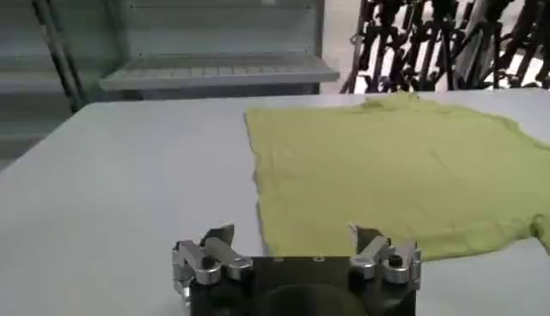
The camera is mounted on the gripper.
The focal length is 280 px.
The actual distance between the surface at (118, 138) and the T-shirt at (387, 172) is close to 0.446 meters.
As the crow flies, the surface at (424, 53) to the surface at (14, 87) is 1.668 meters.
Seen from the camera, of the surface at (233, 147) and the surface at (14, 87) the further one is the surface at (14, 87).
The surface at (486, 49) and the surface at (233, 147) are 1.465 meters apart.
Between the surface at (486, 49) and the T-shirt at (387, 172), the lens is nearest to the T-shirt at (387, 172).
